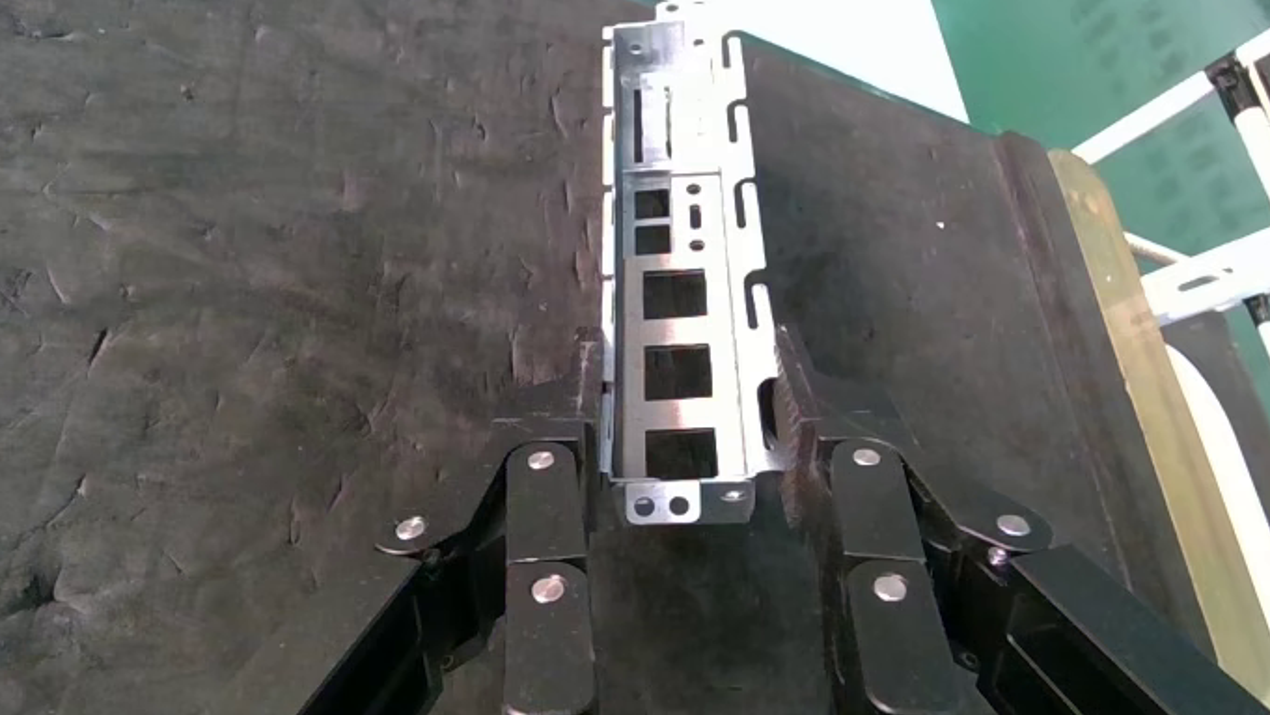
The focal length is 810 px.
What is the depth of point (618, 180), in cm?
18.6
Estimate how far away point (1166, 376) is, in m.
0.320
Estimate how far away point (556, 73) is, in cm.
21.5
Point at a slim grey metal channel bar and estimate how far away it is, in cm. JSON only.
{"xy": [689, 327], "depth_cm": 16.8}
